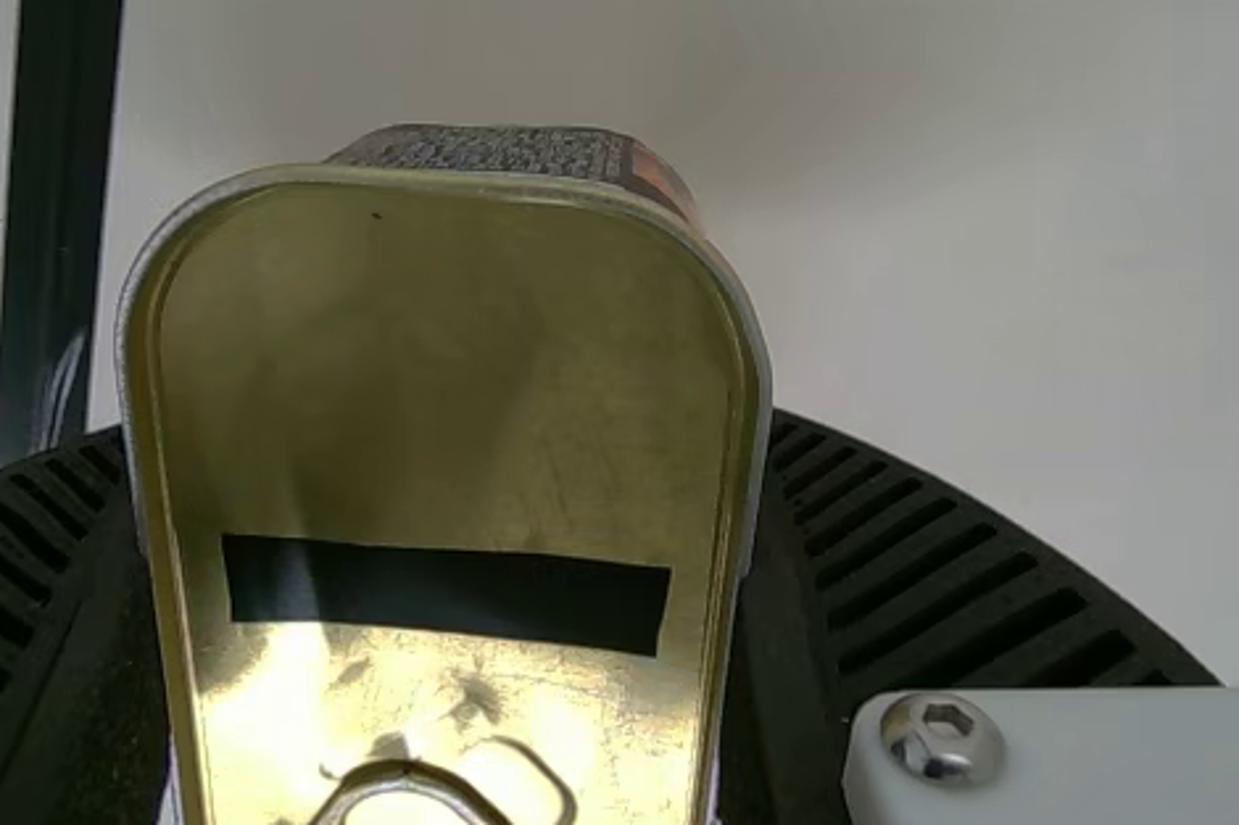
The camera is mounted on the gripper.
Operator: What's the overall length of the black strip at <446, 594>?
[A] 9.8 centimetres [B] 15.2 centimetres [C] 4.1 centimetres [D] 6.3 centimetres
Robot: C
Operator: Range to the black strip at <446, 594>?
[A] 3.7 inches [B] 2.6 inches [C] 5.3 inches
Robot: A
